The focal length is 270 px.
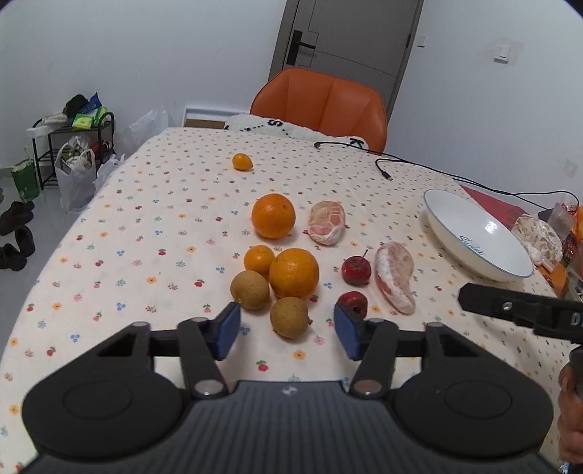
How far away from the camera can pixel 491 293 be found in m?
0.132

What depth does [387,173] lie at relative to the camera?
480 millimetres

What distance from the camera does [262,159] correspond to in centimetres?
41.6

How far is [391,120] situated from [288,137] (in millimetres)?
1247

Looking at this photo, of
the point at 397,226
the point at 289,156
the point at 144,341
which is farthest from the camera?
the point at 289,156

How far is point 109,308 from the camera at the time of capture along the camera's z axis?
155mm

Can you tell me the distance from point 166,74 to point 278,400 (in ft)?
5.989

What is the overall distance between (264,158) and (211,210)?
184mm

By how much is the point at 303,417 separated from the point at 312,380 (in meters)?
0.114

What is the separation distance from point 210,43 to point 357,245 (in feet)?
5.378

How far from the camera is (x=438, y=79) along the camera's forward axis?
3.874 feet

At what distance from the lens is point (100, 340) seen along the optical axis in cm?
13.4

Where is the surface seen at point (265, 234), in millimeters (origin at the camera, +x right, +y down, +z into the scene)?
(-21, -8, 245)

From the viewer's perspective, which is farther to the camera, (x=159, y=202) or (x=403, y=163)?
(x=403, y=163)

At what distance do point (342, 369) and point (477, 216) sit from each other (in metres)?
0.385

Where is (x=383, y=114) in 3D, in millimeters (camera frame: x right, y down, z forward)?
(323, -442, 814)

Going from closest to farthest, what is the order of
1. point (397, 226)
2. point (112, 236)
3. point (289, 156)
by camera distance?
1. point (112, 236)
2. point (397, 226)
3. point (289, 156)

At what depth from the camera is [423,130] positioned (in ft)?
4.443

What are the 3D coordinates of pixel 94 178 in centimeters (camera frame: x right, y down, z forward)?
(-113.1, -37.6, 124.8)

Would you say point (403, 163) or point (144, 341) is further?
point (403, 163)

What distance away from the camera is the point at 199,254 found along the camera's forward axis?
8.63 inches

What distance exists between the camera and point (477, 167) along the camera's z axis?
3.241 feet

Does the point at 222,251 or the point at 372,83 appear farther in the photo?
the point at 372,83
